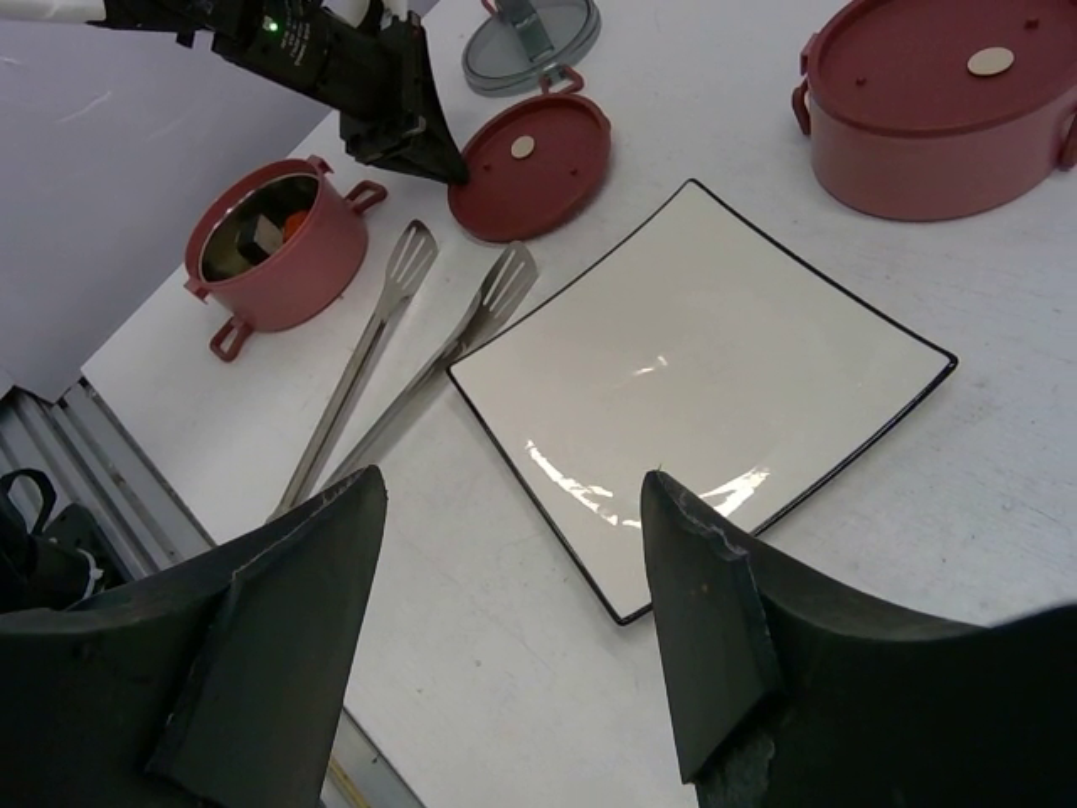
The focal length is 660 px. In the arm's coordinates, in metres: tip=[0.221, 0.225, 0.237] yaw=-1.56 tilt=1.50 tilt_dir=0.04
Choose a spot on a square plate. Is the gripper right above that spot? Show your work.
Square plate: at (704, 357)
Where the gripper would land: (691, 688)
Gap right in the picture ≈ 0.034 m
Gap up in the picture ≈ 0.178 m
Picture right, in the arm's axes = (cos(yaw), sin(yaw)) = (cos(-1.56), sin(-1.56)) = (0.011, -1.000)
Picture up, in the arm's axes = (-sin(yaw), cos(yaw)) = (1.000, 0.011)
Move = gap right × picture right + gap up × picture up = 0.034 × (0.011, -1.000) + 0.178 × (1.000, 0.011) = (0.178, -0.032) m
Target = tip + move = (0.221, 0.225) + (0.178, -0.032) = (0.399, 0.193) m
Length of the move = √(0.178² + (-0.032)²) = 0.181 m
Lined up (within 0.02 m)? 0.181 ≥ 0.02, so no
